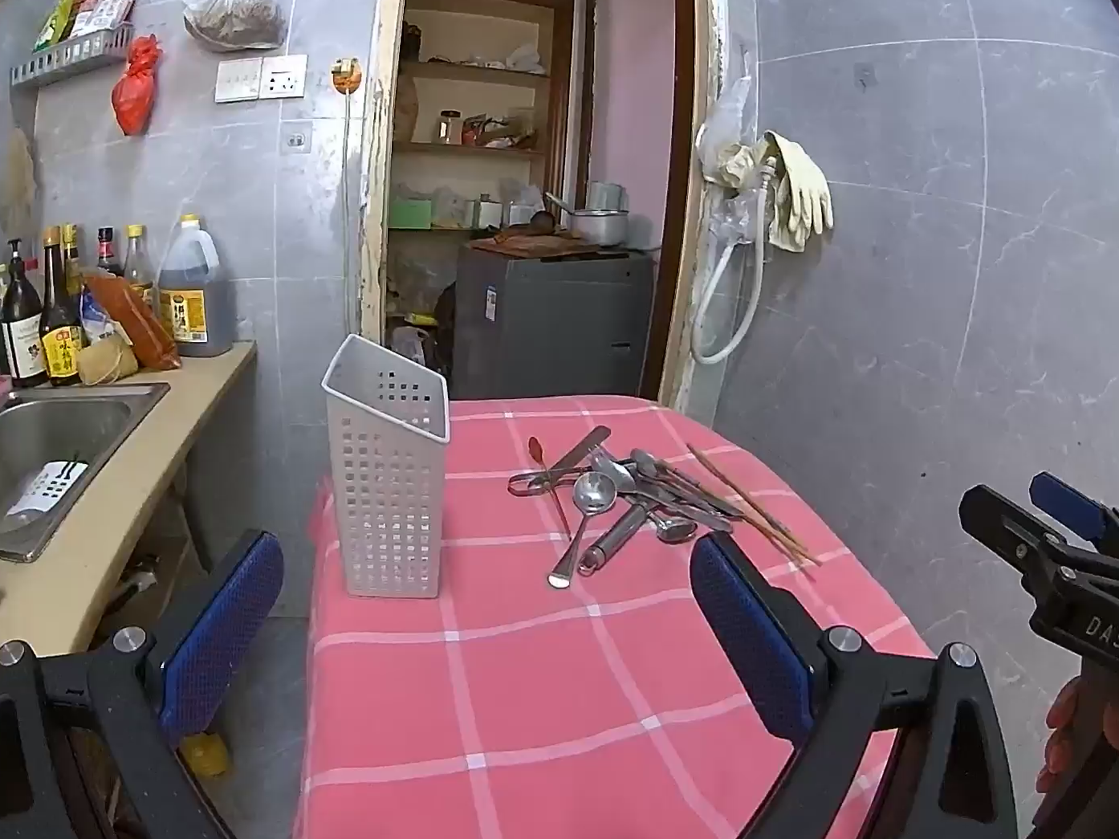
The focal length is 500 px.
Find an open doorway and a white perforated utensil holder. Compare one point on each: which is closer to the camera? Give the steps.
Open doorway: at (536, 153), depth ≈ 209.3 cm
White perforated utensil holder: at (386, 475), depth ≈ 30.0 cm
Comparison: 30.0 < 209.3
Closer to the camera: white perforated utensil holder
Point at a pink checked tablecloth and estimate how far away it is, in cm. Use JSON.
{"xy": [536, 675], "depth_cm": 27.3}
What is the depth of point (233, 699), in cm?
85.8
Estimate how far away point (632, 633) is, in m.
0.309
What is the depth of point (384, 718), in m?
0.236
